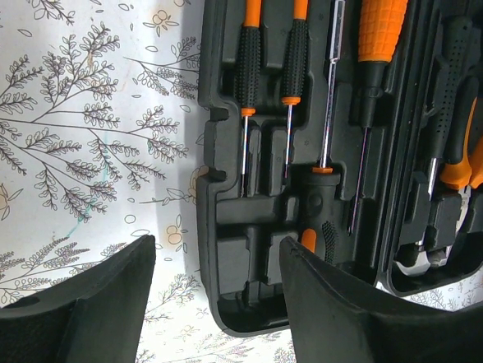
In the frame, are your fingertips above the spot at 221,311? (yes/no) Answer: Yes.
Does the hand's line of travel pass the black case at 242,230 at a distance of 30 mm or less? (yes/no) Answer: No
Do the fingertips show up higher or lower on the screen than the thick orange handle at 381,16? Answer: In the image, the fingertips appear lower than the thick orange handle at 381,16.
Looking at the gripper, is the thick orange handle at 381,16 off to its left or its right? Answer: It's right for the thick orange handle at 381,16.
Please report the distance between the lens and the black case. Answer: Around 207 mm.
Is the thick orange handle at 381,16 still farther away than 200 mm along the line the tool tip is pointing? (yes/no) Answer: No
